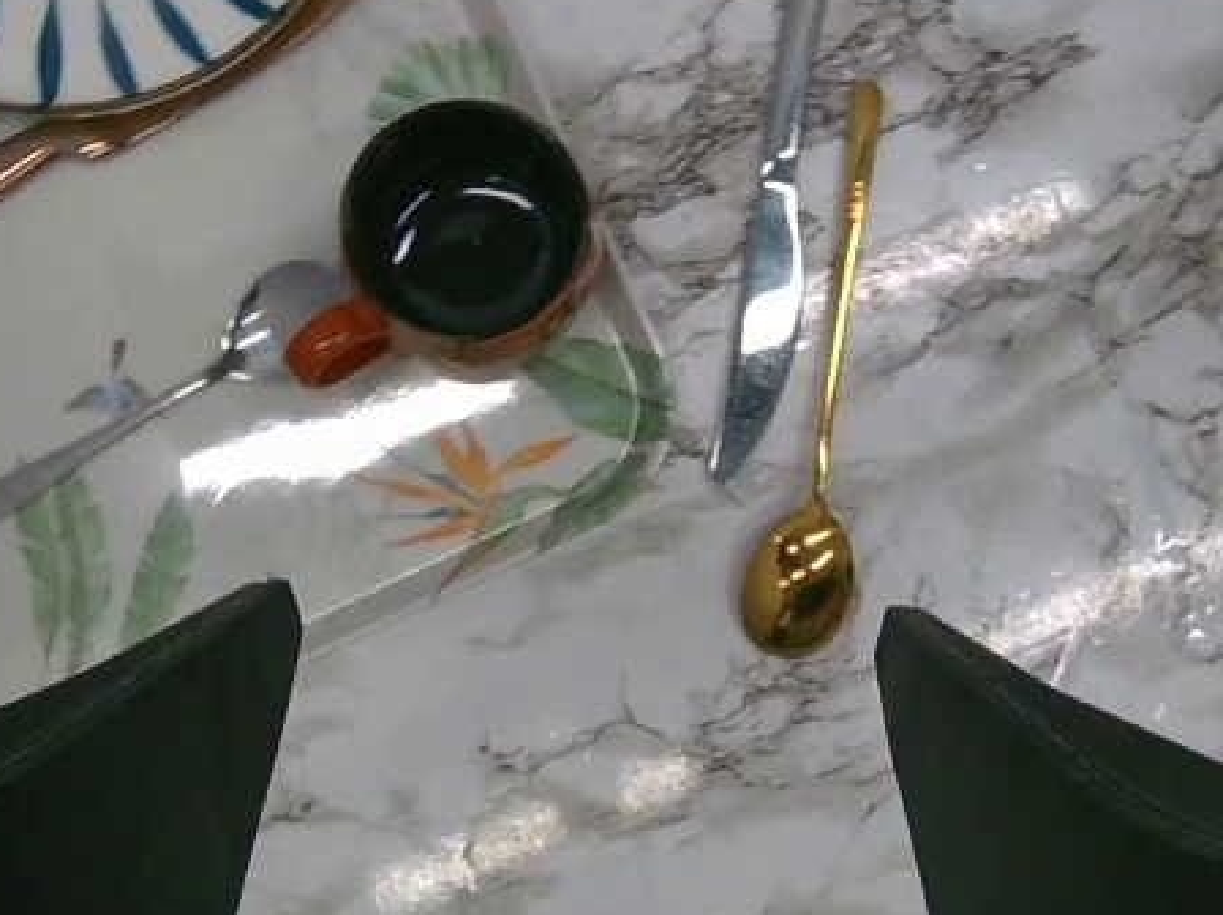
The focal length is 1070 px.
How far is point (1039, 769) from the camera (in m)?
0.094
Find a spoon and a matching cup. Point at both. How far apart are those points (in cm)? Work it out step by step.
Spoon: at (799, 586), depth ~ 37.8 cm
Matching cup: at (472, 246), depth ~ 35.9 cm
Difference in the image plane ~ 16.2 cm
Depth difference = 37.8 - 35.9 = 1.9 cm
Distance = sqrt(difference in the image plane**2 + depth difference**2) = sqrt(16.2**2 + 1.9**2) = 16.3 cm
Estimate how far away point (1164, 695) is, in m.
0.398
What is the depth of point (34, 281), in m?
0.361
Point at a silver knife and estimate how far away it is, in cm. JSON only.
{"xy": [769, 287], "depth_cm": 38.2}
